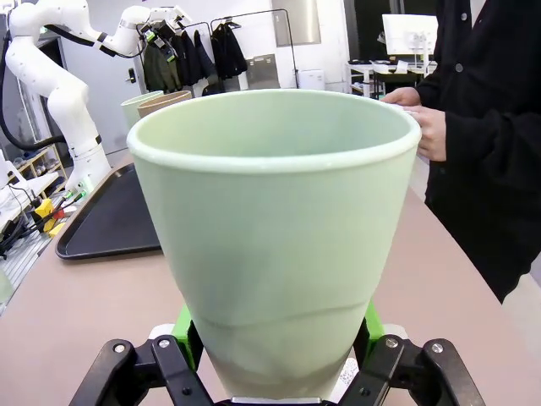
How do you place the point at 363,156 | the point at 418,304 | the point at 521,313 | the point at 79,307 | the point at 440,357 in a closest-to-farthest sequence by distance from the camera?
the point at 363,156
the point at 440,357
the point at 418,304
the point at 79,307
the point at 521,313

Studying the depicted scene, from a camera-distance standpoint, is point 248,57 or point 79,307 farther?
point 248,57

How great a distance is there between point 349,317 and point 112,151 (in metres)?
4.664

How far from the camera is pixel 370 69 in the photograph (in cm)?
264.4

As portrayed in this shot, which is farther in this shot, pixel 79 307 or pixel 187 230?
pixel 79 307

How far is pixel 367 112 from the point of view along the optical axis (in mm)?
97

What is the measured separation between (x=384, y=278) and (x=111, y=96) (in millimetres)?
4380

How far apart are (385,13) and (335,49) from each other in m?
1.026

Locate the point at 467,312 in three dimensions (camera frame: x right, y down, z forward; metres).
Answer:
(0.176, 0.088, 0.225)

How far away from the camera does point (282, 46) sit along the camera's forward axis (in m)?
3.687

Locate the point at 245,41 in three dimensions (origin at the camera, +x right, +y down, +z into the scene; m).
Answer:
(-0.340, -2.292, 3.602)

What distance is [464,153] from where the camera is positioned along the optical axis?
0.383 metres

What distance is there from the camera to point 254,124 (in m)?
0.116

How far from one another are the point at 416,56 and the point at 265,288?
3.320 meters

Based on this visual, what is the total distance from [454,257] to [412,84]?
2.900m

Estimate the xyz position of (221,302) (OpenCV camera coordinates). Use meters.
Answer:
(-0.013, 0.023, 0.078)

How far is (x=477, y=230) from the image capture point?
0.487 metres

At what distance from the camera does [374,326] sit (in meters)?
0.108

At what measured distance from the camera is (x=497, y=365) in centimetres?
17.3

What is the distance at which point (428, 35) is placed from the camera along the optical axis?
2.301m

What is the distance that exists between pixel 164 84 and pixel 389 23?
9.067 ft

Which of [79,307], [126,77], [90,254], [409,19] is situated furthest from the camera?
[126,77]

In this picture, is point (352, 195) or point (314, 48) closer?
point (352, 195)
